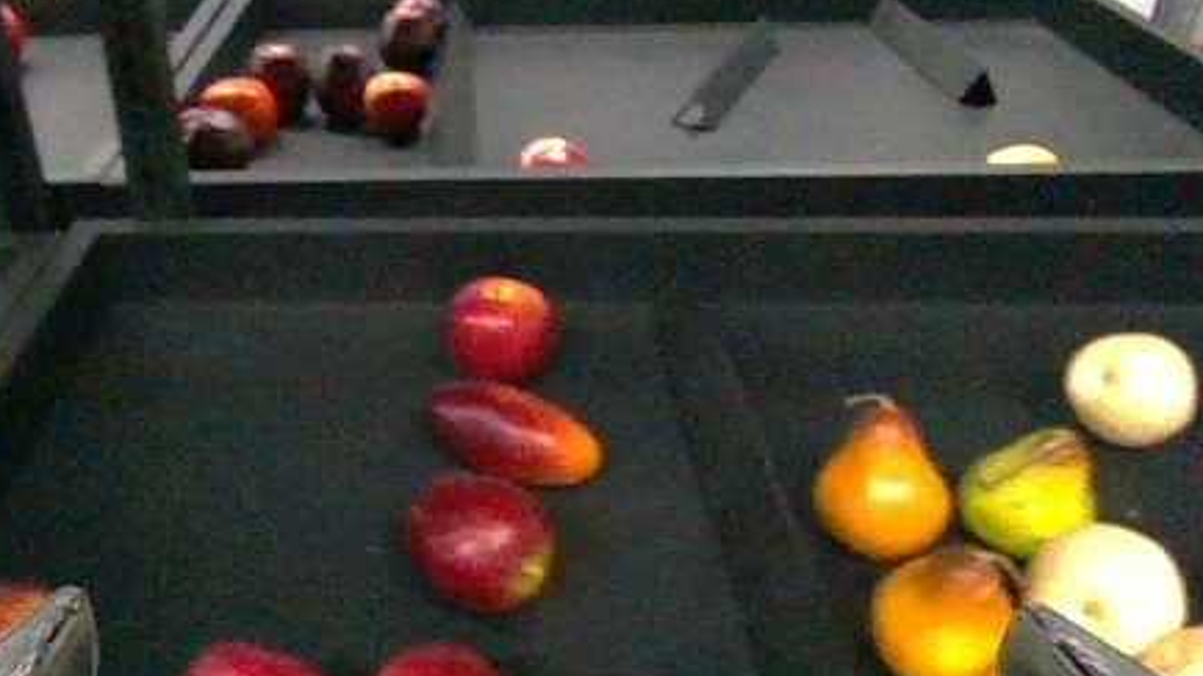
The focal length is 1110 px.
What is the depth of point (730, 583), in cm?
68.6
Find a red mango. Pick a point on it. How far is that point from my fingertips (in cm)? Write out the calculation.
Where the fingertips would meet: pixel (542, 637), depth ≈ 10.0 cm
Red mango: pixel (511, 430), depth ≈ 76.0 cm
Ahead = object depth - fingertip depth = 76.0 - 10.0 = 66.0 cm
Right of the fingertips ≈ 3.0 cm
Down from the fingertips ≈ 0.6 cm
Distance = sqrt(ahead^2 + right^2 + down^2) = sqrt(66.0^2 + 3.0^2 + 0.6^2) = 66.1 cm
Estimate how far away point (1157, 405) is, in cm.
75.2
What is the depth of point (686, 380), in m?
0.841
